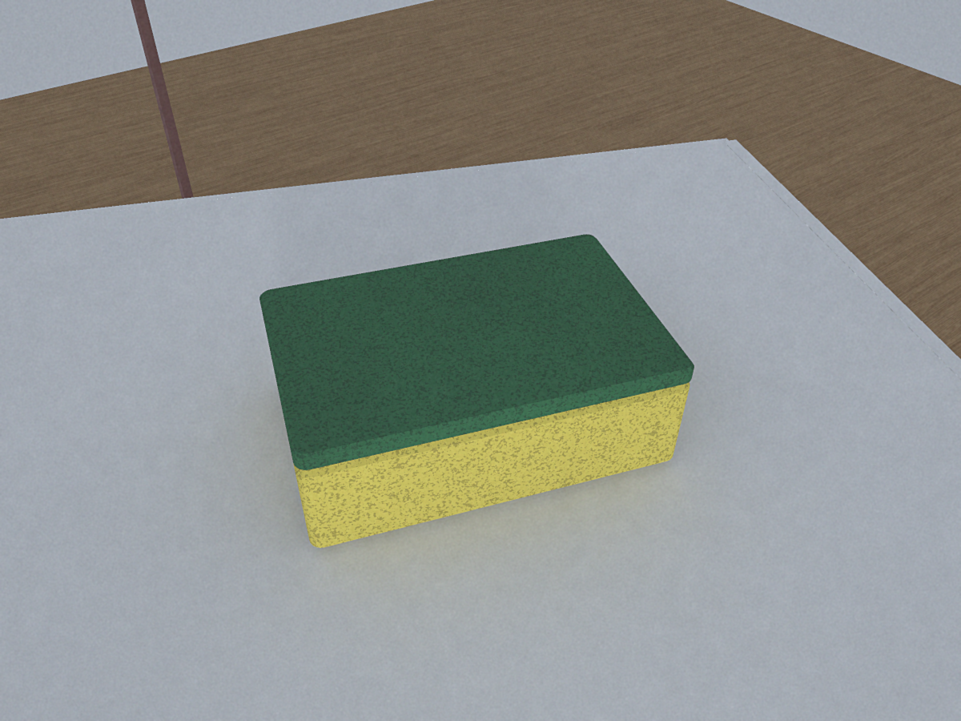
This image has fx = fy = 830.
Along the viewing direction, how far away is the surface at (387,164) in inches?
About 143.7 in

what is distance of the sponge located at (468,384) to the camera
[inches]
About 9.0 in

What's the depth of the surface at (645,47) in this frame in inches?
About 184.8 in

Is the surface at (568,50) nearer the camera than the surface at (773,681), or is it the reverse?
The surface at (773,681)

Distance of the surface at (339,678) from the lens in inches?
About 8.1 in

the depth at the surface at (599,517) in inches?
About 9.6 in

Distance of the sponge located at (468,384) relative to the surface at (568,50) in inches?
About 188.0 in

